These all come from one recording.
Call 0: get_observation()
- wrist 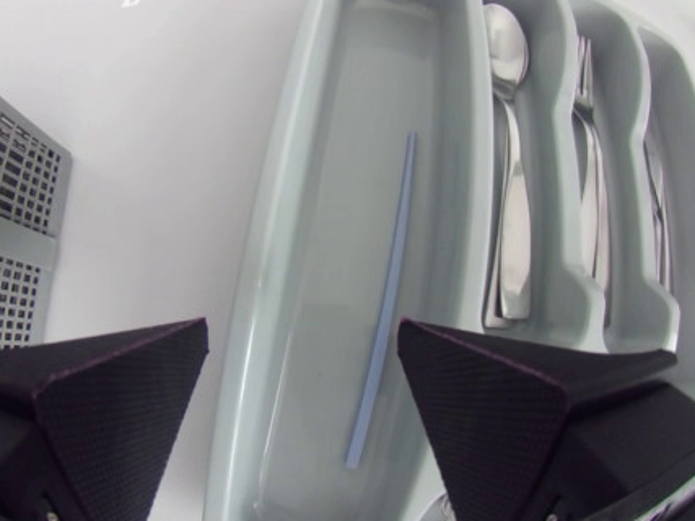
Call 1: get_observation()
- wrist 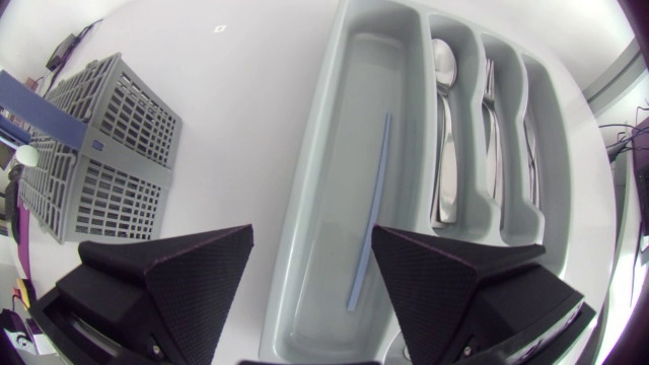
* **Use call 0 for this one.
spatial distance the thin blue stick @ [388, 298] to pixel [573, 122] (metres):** 0.163
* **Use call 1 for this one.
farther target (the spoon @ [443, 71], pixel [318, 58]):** pixel [318, 58]
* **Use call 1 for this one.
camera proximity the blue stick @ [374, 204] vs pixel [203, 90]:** blue stick @ [374, 204]
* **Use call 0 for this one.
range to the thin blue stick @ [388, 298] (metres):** 0.180
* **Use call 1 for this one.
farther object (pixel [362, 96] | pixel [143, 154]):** pixel [362, 96]
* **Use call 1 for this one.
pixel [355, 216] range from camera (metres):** 0.184
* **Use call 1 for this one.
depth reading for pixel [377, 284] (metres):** 0.163
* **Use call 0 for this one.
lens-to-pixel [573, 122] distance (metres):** 0.192
